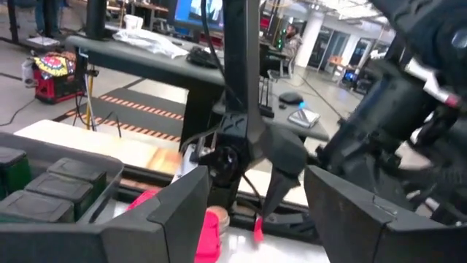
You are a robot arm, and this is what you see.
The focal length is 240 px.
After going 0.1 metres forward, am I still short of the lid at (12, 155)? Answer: Yes
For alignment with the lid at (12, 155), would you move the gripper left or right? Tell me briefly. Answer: It's left for the lid at (12, 155).
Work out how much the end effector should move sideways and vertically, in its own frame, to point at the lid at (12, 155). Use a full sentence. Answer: It's 0.268 metres to the left and 0.060 metres down in the gripper's frame.
